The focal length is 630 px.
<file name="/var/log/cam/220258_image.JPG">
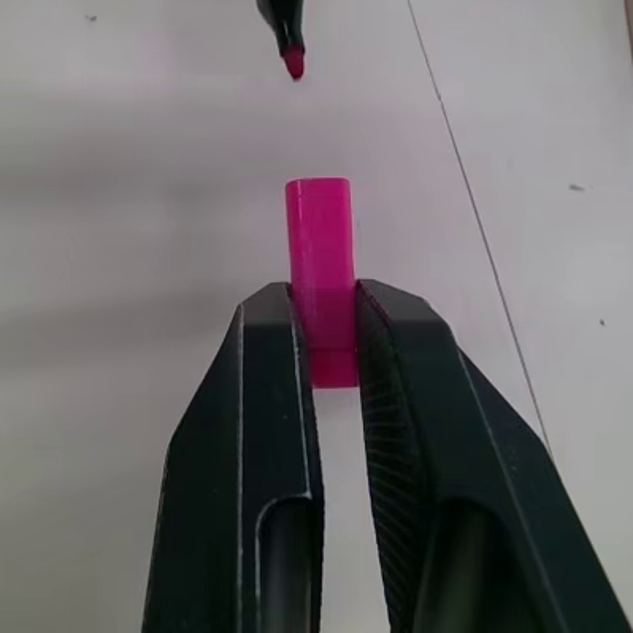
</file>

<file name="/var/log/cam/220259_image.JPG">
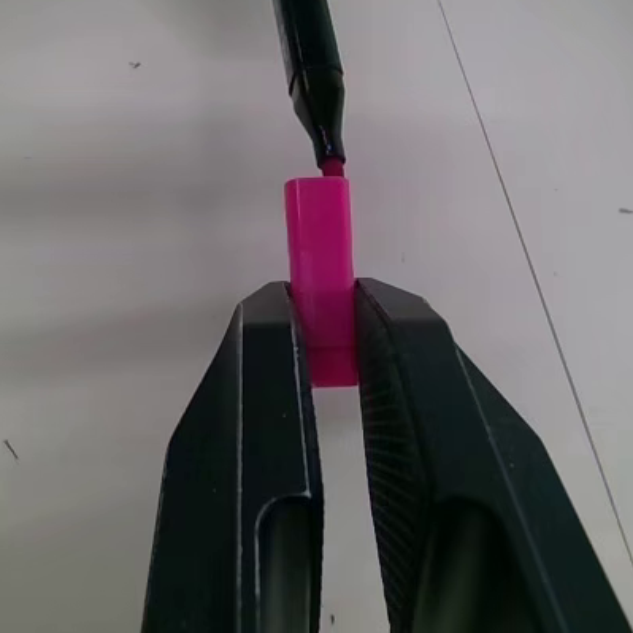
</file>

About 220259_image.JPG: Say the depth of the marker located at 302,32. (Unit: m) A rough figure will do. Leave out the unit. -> 0.14
